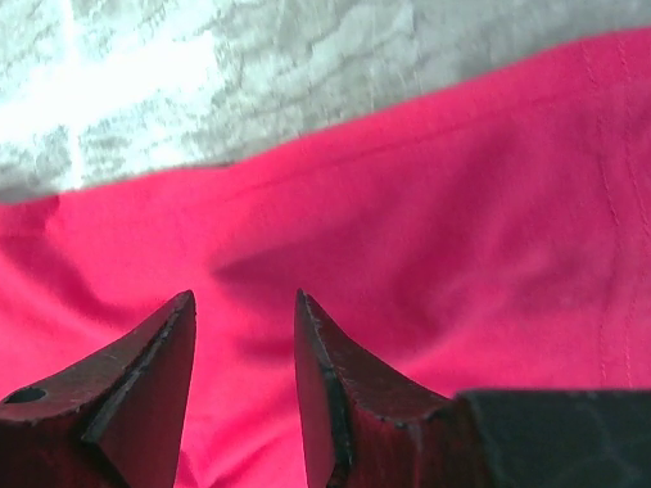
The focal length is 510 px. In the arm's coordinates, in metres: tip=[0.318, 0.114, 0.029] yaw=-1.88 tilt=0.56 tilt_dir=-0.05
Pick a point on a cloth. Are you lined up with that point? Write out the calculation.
Cloth: pixel (471, 226)
Spot straight below the gripper: (252, 285)
Error right in the picture ≈ 0.064 m
Error up in the picture ≈ 0.023 m
Picture right, in the arm's axes = (cos(yaw), sin(yaw)) = (cos(-1.88), sin(-1.88)) = (-0.304, -0.953)
Picture up, in the arm's axes = (-sin(yaw), cos(yaw)) = (0.953, -0.304)
Move = error right × picture right + error up × picture up = 0.064 × (-0.304, -0.953) + 0.023 × (0.953, -0.304) = (0.002, -0.068) m
Target = tip + move = (0.318, 0.114) + (0.002, -0.068) = (0.320, 0.046) m
Length of the move = √(0.002² + (-0.068)²) = 0.068 m
Lined up (within 0.02 m)? 0.068 ≥ 0.02, so no
